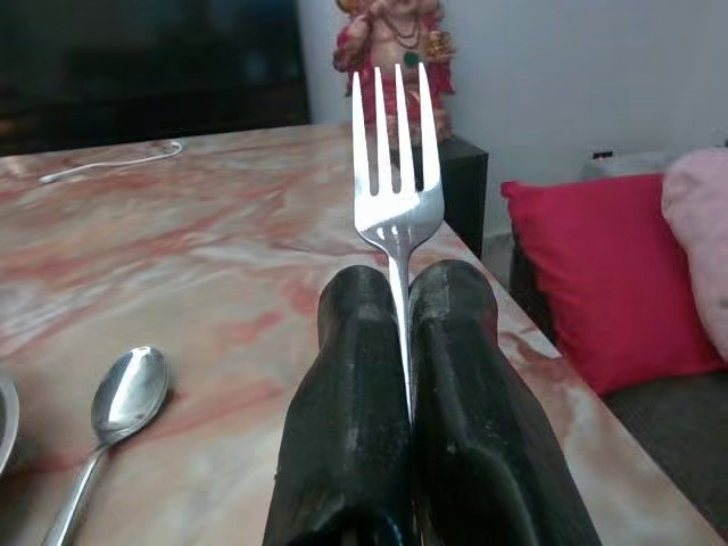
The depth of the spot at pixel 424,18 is 122 cm.
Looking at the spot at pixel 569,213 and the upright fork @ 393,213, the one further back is the spot at pixel 569,213.
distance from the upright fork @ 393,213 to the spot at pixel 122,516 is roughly 19 cm
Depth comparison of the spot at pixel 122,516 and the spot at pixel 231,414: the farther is the spot at pixel 231,414.
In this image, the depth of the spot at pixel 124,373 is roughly 26 cm.
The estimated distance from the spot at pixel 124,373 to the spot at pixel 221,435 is 7 cm.
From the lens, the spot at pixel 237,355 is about 30 cm away.
